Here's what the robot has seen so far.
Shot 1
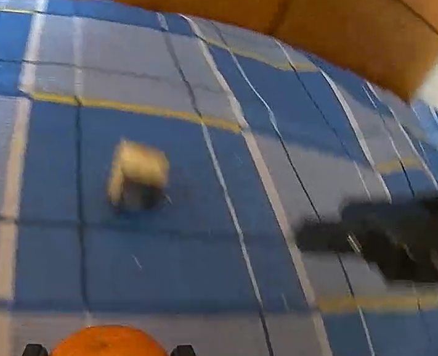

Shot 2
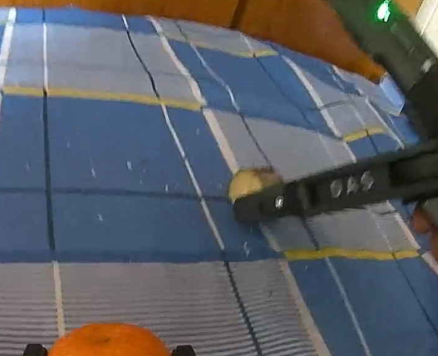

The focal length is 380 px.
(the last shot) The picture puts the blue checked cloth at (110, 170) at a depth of 23.0 cm.
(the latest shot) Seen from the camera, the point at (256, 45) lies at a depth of 51.4 cm.
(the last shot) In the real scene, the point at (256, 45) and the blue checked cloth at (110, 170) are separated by 36.1 cm, point to point.
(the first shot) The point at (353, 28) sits 57.3 cm from the camera.
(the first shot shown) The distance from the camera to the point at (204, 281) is 19.4 cm.
